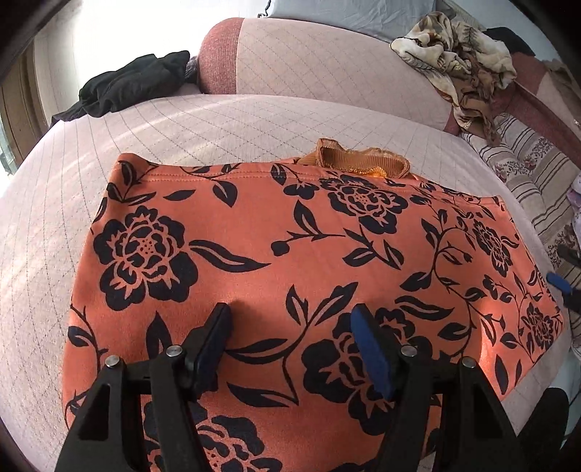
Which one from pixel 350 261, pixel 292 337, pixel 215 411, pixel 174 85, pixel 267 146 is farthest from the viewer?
pixel 174 85

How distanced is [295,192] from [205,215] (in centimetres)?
6.8

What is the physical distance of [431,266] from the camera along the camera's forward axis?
0.446 feet

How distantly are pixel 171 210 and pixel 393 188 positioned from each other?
0.190 m

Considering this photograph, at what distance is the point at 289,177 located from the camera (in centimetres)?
17.6

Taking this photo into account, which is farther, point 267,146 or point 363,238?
point 267,146

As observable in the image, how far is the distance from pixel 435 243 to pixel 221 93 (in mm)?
491

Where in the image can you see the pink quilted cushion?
(73, 225)

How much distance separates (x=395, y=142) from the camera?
1.085ft

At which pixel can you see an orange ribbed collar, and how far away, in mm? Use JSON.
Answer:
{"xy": [356, 160], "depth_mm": 209}

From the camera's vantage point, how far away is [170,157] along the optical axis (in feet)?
0.700

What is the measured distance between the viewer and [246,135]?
25.5 centimetres

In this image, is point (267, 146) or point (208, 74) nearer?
point (267, 146)

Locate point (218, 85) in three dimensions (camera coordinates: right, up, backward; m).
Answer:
(-0.154, 0.357, -0.374)

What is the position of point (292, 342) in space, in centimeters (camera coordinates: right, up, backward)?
(0.2, -4.4, -9.9)

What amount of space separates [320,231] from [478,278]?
14.0 cm

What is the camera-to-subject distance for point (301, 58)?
34.8 cm

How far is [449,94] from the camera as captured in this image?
0.373 m

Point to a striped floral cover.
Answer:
[537, 182]

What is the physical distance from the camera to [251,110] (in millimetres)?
310
